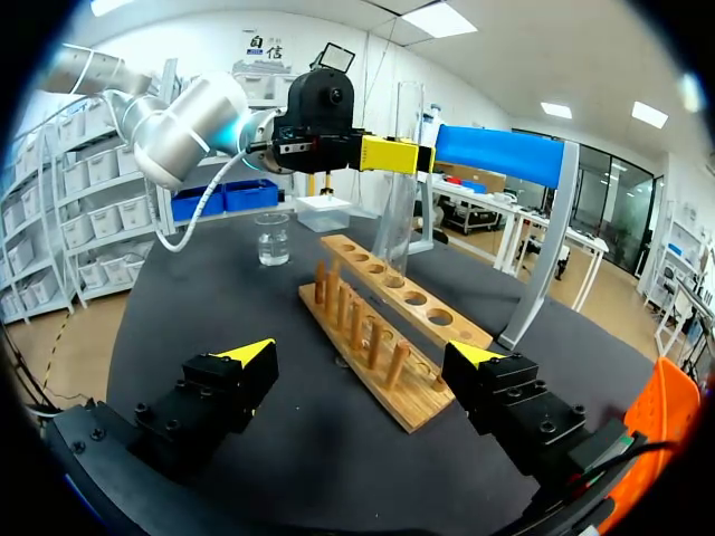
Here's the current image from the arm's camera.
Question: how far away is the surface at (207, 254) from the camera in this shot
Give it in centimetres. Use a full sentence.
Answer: Seen from the camera, the surface at (207, 254) lies at a depth of 43.5 centimetres.

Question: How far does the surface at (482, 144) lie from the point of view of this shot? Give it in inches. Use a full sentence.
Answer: Looking through the camera, the surface at (482, 144) is about 11.1 inches away.

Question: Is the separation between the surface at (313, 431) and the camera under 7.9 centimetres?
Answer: No

